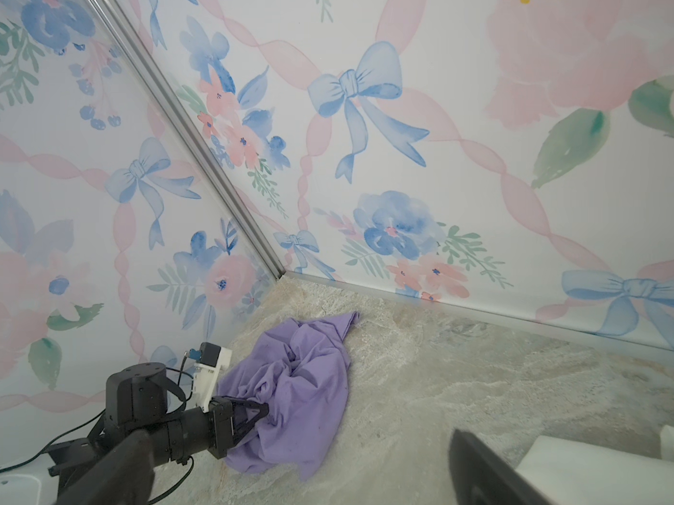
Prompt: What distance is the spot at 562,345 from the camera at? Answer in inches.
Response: 18.5 inches from the camera.

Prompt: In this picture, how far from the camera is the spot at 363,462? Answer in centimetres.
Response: Somewhere near 44.8 centimetres.

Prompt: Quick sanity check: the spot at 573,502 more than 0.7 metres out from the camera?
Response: No

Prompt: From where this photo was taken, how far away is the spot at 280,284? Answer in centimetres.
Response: Its depth is about 81.3 centimetres.

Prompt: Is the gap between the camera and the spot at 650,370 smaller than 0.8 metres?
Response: Yes

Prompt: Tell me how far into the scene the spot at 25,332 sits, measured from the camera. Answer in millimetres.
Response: The spot at 25,332 sits about 473 millimetres away.

